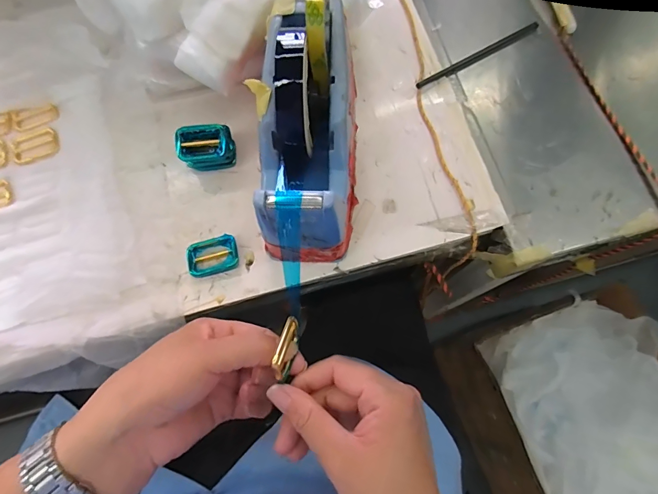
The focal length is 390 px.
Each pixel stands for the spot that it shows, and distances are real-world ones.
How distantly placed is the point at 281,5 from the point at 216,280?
0.236 metres

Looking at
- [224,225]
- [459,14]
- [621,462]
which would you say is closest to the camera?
[224,225]

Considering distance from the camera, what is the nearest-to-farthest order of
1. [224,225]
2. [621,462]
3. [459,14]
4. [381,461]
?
[381,461] < [224,225] < [621,462] < [459,14]

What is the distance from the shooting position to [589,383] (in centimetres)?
65.8

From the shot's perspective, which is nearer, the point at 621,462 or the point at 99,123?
the point at 99,123

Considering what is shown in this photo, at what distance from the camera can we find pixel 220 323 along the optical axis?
30.5cm

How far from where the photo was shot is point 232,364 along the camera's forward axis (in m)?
0.264

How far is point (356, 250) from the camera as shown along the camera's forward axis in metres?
0.348

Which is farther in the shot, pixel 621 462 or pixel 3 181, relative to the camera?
pixel 621 462

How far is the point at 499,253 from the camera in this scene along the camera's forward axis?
0.350 meters

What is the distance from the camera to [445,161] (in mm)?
363

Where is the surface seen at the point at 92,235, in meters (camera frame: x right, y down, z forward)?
(-0.208, -0.010, 0.343)

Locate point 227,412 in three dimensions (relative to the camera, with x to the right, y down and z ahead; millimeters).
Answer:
(-82, 133, 314)

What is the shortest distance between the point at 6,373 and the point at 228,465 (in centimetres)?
21.3

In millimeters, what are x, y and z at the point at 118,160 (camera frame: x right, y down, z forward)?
(-198, -81, 365)

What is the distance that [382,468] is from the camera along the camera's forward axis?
9.46 inches

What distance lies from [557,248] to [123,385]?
0.347 meters

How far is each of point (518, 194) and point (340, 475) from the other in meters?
0.271

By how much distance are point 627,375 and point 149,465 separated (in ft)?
2.374

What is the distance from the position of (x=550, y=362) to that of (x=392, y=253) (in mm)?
526

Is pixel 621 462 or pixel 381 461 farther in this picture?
pixel 621 462

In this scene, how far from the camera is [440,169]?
362 millimetres

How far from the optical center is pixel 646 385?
2.060ft
